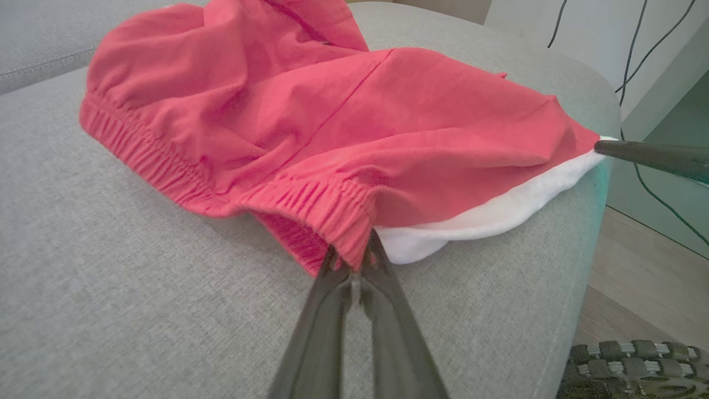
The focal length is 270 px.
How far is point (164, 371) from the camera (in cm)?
9.9
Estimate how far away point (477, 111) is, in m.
0.189
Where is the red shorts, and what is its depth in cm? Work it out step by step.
Pixel: (332, 127)
Edges: (104, 36), (517, 224)
Size in pixels = √((517 - 104)² + (224 - 36)²) = 454 px
True size ≈ 23.8 cm
Distance = focal length × true size / size in pixels = 270 × 23.8 / 454 = 14.2 cm
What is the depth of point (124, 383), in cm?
9.4
